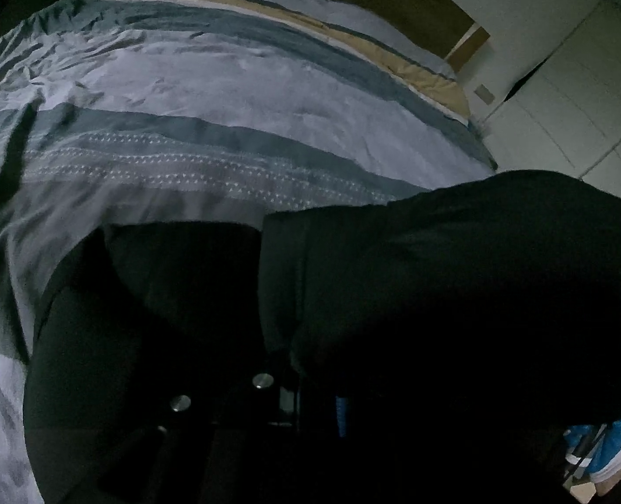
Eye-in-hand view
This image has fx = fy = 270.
please estimate depth for the spot at pixel (428,129)
(Unit: cm) Just the number.
58.5

How far are the spot at pixel (198,333) and the spot at pixel (375,107) from each other? (Unit: cm) Just the number.
54.3

Okay, the spot at pixel (375,107) versus the spot at pixel (198,333): which one's closer to the camera?
spot at pixel (198,333)

Find the distance between the spot at pixel (515,129) and the camera. (Unit: cm) Just the number.
123.8

Between the spot at pixel (428,129) and the spot at pixel (479,69), how far is it? (Unit: cm) Just the number.
124.6

